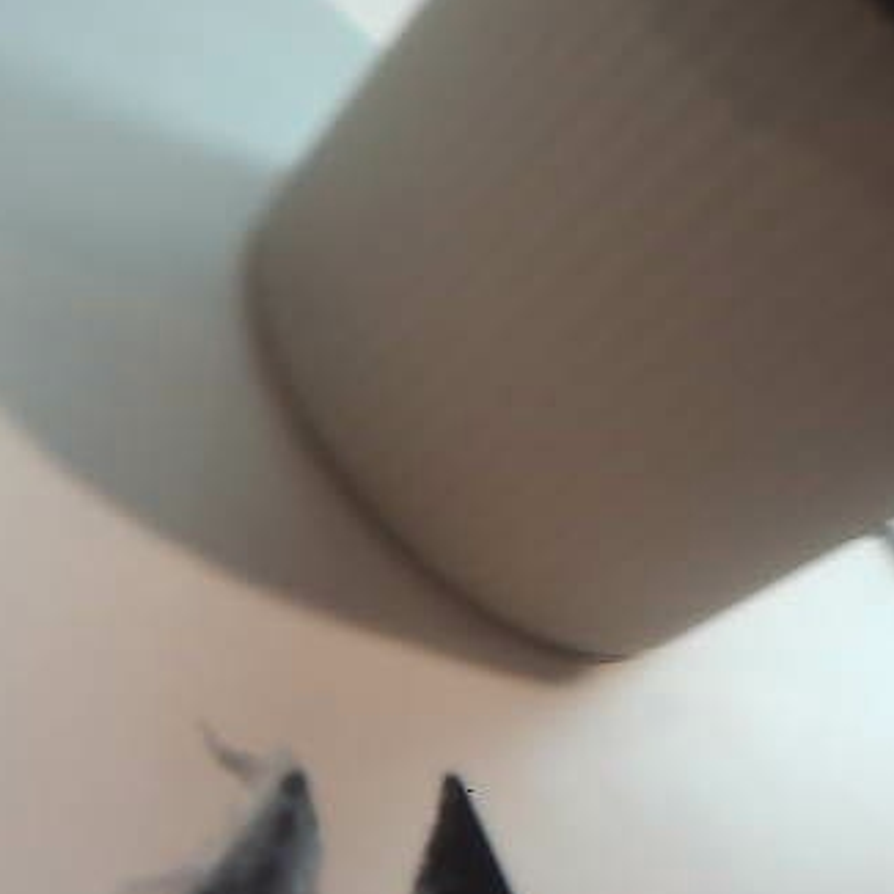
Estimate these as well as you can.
[request] Tell me the sideways offset of the trash can seen at (689,268) relative to the end effector. Roughly is fine. Tell me briefly.
[reply] Close to 2 inches right.
[request] tcp to the trash can seen at (689,268) along the approach axis, how far
Roughly is fine. Tell me briefly.
[reply] Close to 7 inches.
